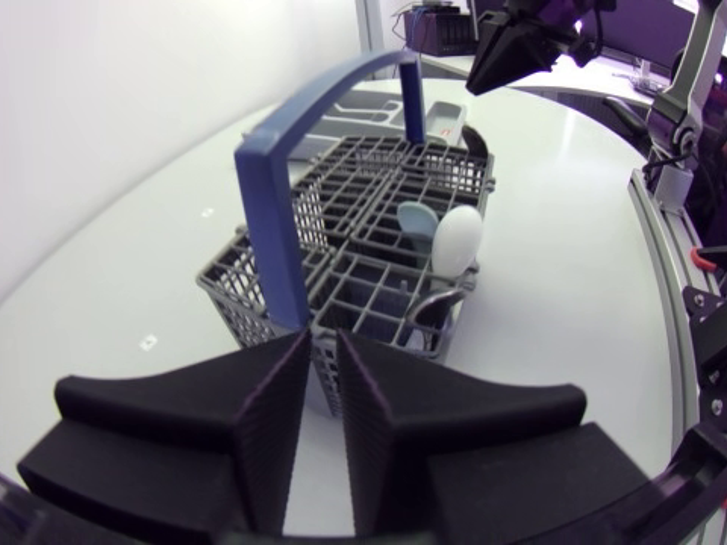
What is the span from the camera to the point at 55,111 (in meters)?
0.361

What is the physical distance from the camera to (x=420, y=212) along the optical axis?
195mm

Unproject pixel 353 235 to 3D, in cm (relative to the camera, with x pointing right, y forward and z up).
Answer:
(-0.6, 20.7, 2.2)

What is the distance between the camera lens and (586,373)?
246 mm

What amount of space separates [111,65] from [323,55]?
0.804 m

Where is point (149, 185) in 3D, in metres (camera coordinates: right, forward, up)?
(-0.415, 0.559, 0.166)

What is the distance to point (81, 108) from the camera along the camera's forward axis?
1.339ft

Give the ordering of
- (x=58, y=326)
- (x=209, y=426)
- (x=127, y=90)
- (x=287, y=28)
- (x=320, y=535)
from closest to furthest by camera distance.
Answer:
(x=209, y=426) → (x=320, y=535) → (x=58, y=326) → (x=127, y=90) → (x=287, y=28)

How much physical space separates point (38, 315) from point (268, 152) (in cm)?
48.9

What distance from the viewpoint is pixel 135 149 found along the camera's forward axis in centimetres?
55.6

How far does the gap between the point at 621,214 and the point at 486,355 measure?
33.5 centimetres

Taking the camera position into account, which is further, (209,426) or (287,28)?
(287,28)

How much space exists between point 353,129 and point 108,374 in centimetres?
51.2

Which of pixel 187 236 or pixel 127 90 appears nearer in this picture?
pixel 187 236

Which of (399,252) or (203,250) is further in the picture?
(203,250)

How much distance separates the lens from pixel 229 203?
477mm

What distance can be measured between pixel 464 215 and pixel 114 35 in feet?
2.305

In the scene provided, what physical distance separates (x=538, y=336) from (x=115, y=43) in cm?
80.5

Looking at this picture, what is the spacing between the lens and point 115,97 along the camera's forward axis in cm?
47.1

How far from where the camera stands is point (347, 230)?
0.209 metres

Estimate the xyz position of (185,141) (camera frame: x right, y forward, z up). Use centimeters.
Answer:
(-40.5, 67.1, 29.9)

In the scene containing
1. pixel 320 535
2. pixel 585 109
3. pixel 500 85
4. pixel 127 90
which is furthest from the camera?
pixel 585 109

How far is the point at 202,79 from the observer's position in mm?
649
